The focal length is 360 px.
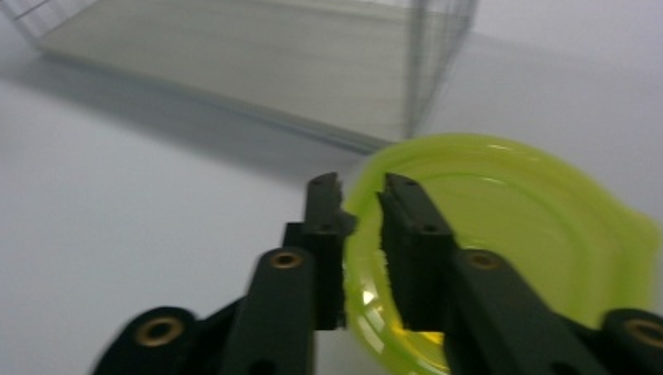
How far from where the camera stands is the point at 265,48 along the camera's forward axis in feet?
0.980

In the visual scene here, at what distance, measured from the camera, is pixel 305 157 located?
0.244 metres

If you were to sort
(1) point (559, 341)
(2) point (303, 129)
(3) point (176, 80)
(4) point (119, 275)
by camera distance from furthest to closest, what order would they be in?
(3) point (176, 80), (2) point (303, 129), (4) point (119, 275), (1) point (559, 341)

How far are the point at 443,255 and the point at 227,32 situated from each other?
0.313 meters

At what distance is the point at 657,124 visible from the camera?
22.8 centimetres

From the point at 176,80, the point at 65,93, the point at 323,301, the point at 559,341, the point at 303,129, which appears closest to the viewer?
the point at 559,341

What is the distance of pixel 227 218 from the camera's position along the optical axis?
22.4 cm

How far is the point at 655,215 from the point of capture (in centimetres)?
19.3

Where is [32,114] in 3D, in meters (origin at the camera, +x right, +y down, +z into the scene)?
(-0.262, -0.064, 0.310)

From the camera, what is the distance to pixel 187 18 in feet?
1.131

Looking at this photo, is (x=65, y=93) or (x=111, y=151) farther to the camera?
(x=65, y=93)

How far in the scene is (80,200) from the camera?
24.7cm

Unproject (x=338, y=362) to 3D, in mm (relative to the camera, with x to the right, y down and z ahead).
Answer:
(3, 83, 170)

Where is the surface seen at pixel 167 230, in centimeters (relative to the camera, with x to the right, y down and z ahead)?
(-10.3, 2.7, 22.5)

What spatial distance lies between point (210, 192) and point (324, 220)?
6.83 inches

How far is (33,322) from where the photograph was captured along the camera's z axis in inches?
7.84

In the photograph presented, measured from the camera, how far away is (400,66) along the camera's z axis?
26.4cm

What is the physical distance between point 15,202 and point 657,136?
0.431m

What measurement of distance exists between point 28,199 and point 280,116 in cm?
18.9

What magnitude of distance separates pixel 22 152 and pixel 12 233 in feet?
0.269

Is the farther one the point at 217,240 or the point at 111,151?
the point at 111,151

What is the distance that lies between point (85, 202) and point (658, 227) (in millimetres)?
348

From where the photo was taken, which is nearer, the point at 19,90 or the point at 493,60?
the point at 493,60
